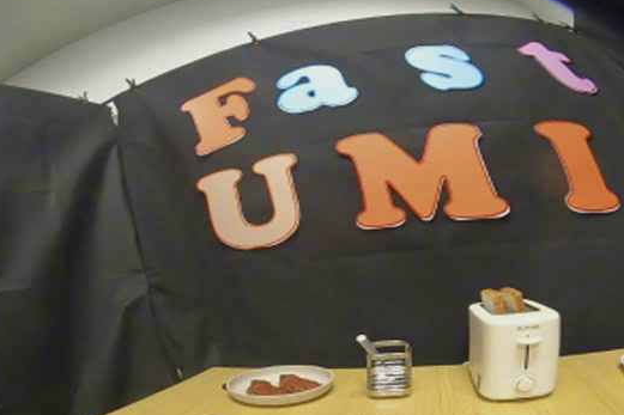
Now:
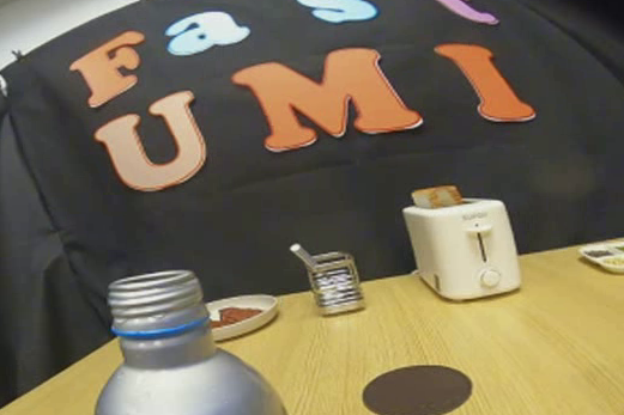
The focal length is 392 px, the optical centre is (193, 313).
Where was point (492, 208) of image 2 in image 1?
[547, 320]
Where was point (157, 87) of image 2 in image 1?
[263, 145]
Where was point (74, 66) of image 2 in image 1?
[186, 107]
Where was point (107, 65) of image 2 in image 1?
[217, 111]
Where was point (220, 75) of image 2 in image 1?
[325, 141]
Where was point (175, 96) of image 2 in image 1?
[279, 157]
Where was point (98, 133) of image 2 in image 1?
[201, 182]
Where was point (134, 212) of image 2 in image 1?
[222, 266]
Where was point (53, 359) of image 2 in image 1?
[116, 386]
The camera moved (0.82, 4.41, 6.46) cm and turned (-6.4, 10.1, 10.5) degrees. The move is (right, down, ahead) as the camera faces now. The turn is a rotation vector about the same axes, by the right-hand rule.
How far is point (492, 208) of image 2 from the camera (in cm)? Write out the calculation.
Same point in image 1: (547, 320)
Lens distortion: too large to triangulate
Estimated depth ≈ 41.4 cm
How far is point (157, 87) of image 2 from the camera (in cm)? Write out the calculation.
Same point in image 1: (263, 145)
Lens distortion: too large to triangulate
Estimated depth ≈ 93.4 cm
